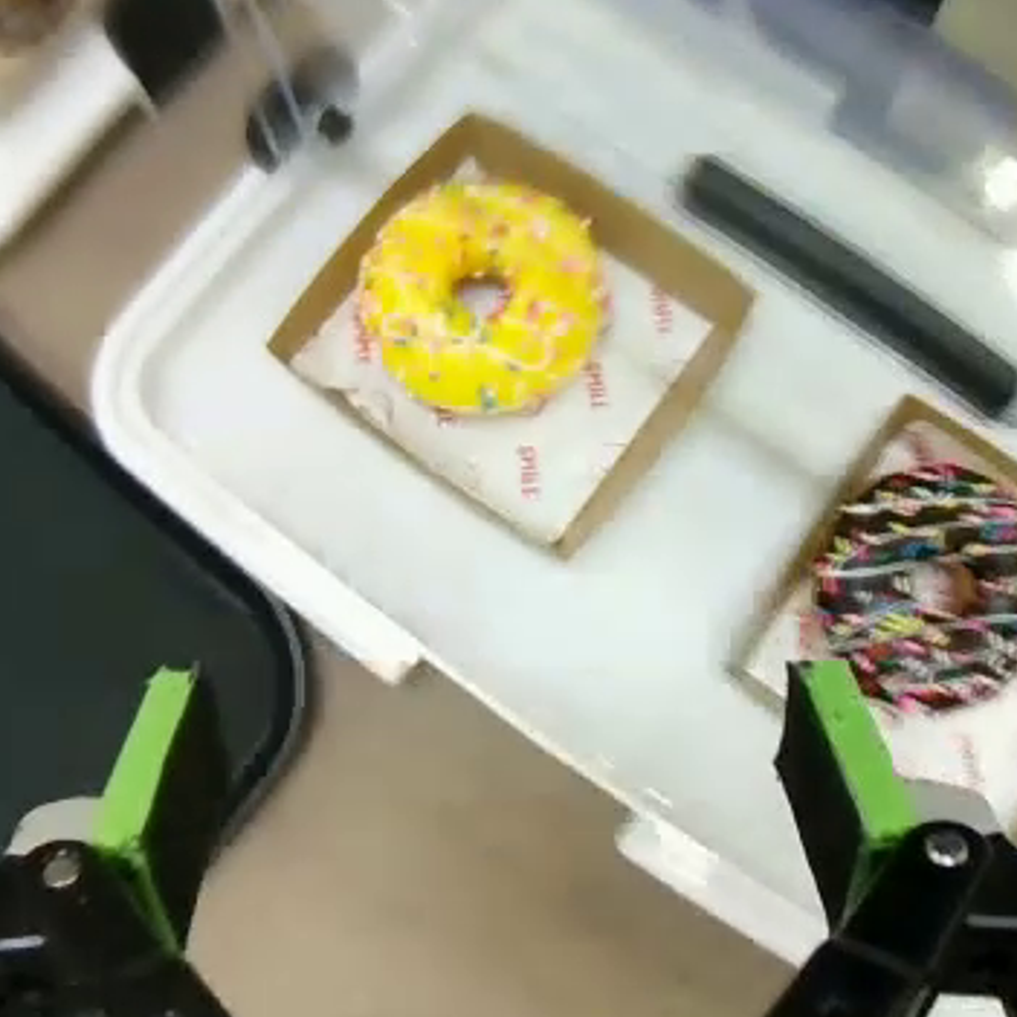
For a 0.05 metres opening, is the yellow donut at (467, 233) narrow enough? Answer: No
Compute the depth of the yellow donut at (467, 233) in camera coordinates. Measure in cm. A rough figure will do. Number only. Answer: 39
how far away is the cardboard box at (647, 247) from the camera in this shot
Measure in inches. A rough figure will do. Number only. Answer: 16
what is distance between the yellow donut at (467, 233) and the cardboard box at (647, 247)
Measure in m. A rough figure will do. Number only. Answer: 0.07
